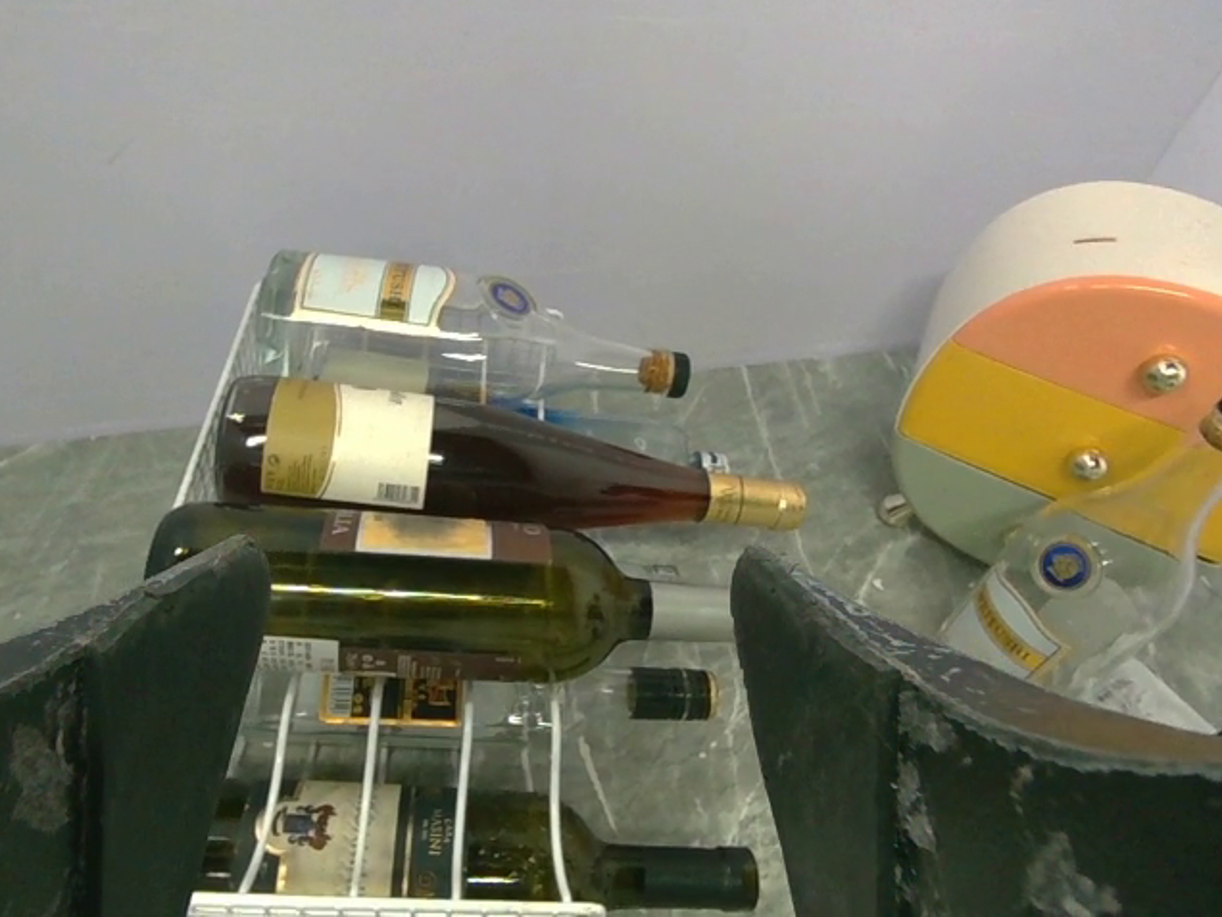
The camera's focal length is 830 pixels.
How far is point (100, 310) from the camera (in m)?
0.565
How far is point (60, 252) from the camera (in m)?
0.531
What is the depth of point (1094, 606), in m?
0.454
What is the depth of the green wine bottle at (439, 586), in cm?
37.0
